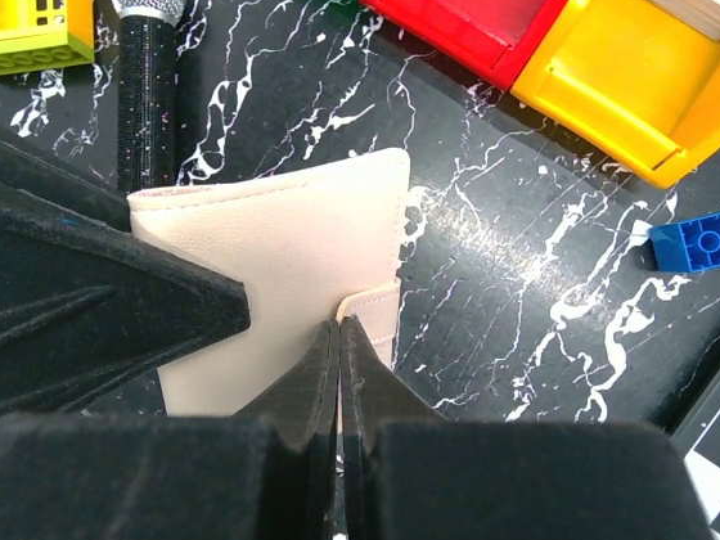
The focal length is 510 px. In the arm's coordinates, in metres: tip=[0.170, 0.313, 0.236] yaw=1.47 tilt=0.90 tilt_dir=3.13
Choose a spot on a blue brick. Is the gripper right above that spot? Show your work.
Blue brick: at (696, 244)
Going straight down, the gripper lands at: (379, 303)
Offset right in the picture ≈ 0.198 m
Offset up in the picture ≈ 0.039 m
Picture right, in the arm's axes = (cos(yaw), sin(yaw)) = (cos(1.47), sin(1.47)) = (0.101, 0.995)
Picture up, in the arm's axes = (-sin(yaw), cos(yaw)) = (-0.995, 0.101)
Move = offset right × picture right + offset up × picture up = 0.198 × (0.101, 0.995) + 0.039 × (-0.995, 0.101) = (-0.019, 0.201) m
New position = tip + move = (0.170, 0.313) + (-0.019, 0.201) = (0.151, 0.514) m
Length of the move = √((-0.019)² + 0.201²) = 0.202 m
Lined up (within 0.02 m)? 0.202 ≥ 0.02, so no
